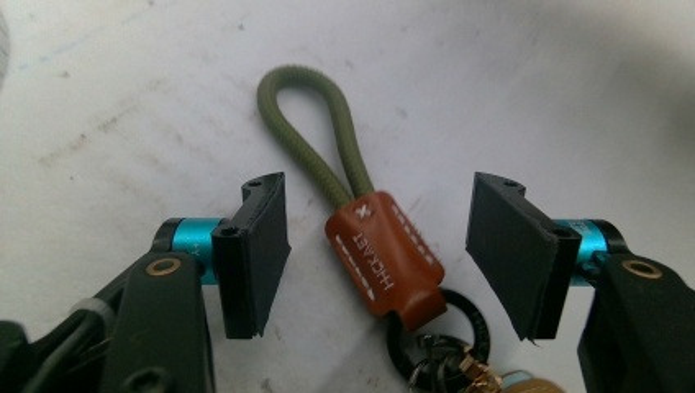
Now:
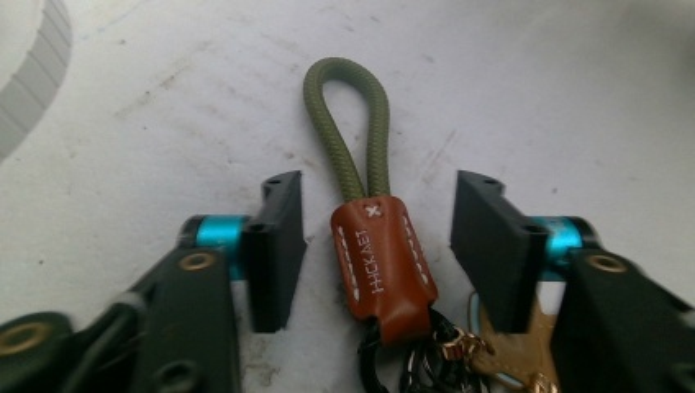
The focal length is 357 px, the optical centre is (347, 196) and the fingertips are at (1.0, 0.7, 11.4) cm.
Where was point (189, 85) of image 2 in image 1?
[131, 130]
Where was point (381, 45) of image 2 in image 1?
[353, 93]
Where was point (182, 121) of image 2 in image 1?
[117, 172]
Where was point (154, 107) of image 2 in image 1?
[87, 153]
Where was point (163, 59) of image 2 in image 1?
[108, 97]
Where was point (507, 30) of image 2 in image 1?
[495, 76]
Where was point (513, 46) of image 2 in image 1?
[502, 91]
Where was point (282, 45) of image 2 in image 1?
[245, 88]
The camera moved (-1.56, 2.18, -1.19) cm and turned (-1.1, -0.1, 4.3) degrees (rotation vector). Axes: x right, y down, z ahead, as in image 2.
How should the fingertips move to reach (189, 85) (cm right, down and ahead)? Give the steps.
Same point in image 1: (131, 130)
Lens distortion: small
With the camera's turn undone = (131, 130) rotated by (1.1, 0.1, -4.3) degrees = (127, 139)
Shift in x = 127 - 189 = -62 px
Pixels from centre = 127 - 347 = -220 px
Depth = (focal length × move right - pixels from centre × move ahead) / shift = (357 × (-1.56) - (-220) × (-1.19)) / (-62) = (-556.92 - 261.8) / (-62) = -818.72 / (-62) = 13.2 cm
Right of the camera = (x - centre x) × depth / focal length = (189 - 347) × 13.2 / 357 = -5.8 cm
Down from the camera = (y - centre y) × depth / focal length = (85 - 196) × 13.2 / 357 = -4.1 cm
From the fingertips = (right, down, depth) - fingertips = (-5.8, -4.1, 13.2) - (1.0, 0.7, 11.4) = (-6.8, -4.8, 1.8) cm
Between the fingers? no
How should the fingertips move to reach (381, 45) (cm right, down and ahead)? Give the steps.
Same point in image 1: (353, 93)
Lens distortion: small
With the camera's turn undone = (353, 93) rotated by (1.1, 0.1, -4.3) degrees = (346, 85)
Shift in y = 85 - 45 = 40 px
Pixels from centre = 85 - 196 = -111 px
Depth = (focal length × move down - pixels from centre × move ahead) / shift = (357 × 2.18 - (-111) × (-1.19)) / 40 = (778.26 - 132.09) / 40 = 646.17 / 40 = 16.2 cm
Right of the camera = (x - centre x) × depth / focal length = (381 - 347) × 16.2 / 357 = 1.5 cm
Down from the camera = (y - centre y) × depth / focal length = (45 - 196) × 16.2 / 357 = -6.9 cm
From the fingertips = (right, down, depth) - fingertips = (1.5, -6.9, 16.2) - (1.0, 0.7, 11.4) = (0.5, -7.6, 4.8) cm
Between the fingers? no
